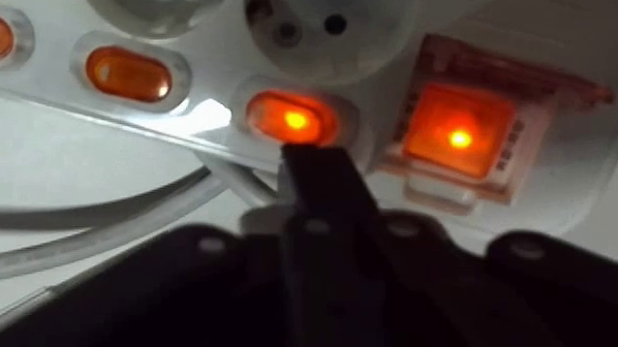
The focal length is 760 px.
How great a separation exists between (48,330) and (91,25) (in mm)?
103

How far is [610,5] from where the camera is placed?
0.584ft

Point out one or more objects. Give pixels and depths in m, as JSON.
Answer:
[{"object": "large red switch", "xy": [457, 133], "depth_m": 0.193}]

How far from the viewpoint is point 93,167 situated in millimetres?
245

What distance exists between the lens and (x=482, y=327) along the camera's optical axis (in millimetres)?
101

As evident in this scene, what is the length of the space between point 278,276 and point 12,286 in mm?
169

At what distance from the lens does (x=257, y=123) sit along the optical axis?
0.629ft

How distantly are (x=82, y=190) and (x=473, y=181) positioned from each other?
12.6 cm

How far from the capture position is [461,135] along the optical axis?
194 mm

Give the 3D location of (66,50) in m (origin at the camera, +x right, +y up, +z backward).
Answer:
(-0.061, 0.031, -0.183)

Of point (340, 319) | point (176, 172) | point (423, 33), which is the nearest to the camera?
point (340, 319)

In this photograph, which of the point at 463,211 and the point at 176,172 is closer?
the point at 463,211

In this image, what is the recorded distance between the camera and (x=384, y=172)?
0.197 metres

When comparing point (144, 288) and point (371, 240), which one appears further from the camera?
point (371, 240)

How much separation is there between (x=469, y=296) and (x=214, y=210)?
0.504 feet

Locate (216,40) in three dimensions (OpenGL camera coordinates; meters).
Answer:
(-0.023, 0.033, -0.183)

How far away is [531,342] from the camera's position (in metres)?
0.099

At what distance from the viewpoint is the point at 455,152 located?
0.641 ft
